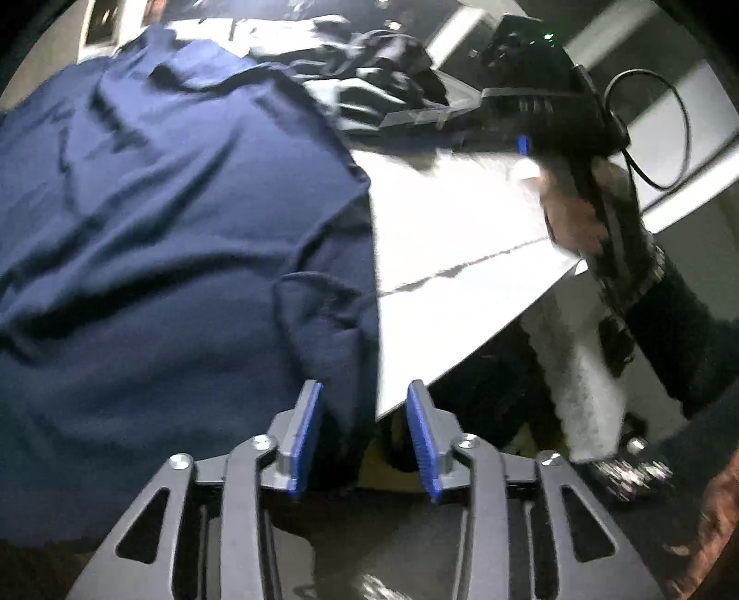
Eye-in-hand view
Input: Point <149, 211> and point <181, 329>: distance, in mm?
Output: 85 millimeters
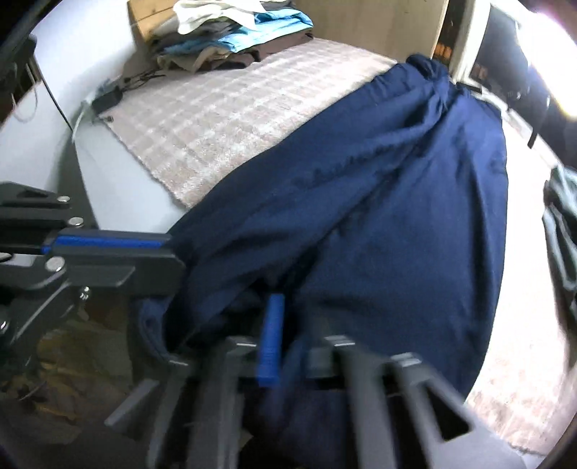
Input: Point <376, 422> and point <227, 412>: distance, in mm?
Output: 40 millimeters
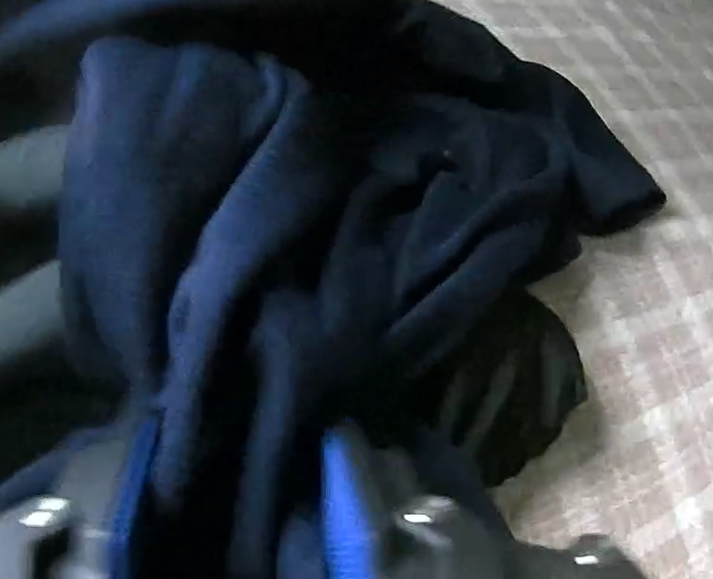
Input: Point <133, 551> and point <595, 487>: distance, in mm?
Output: 168 millimeters
